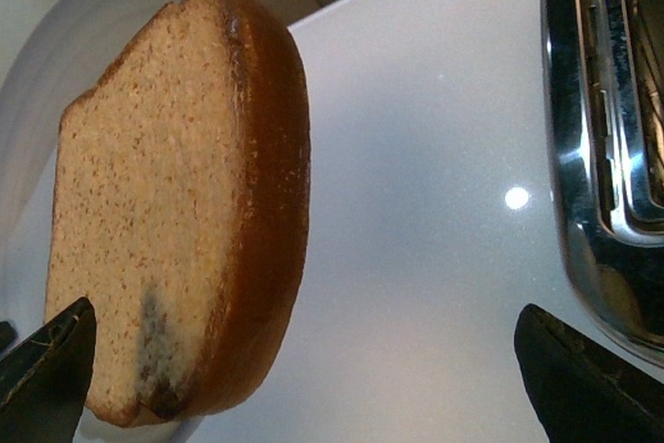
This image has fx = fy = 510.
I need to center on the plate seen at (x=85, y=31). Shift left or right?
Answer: left
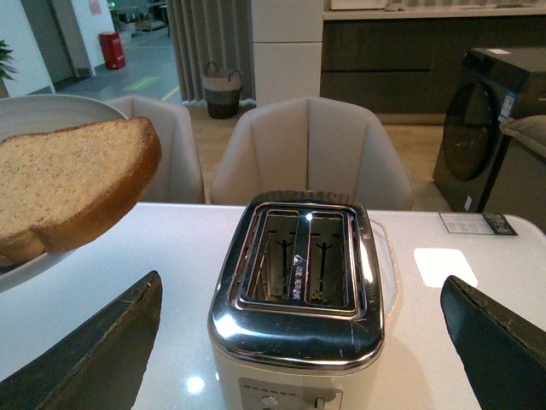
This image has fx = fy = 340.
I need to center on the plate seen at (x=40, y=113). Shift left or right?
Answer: left
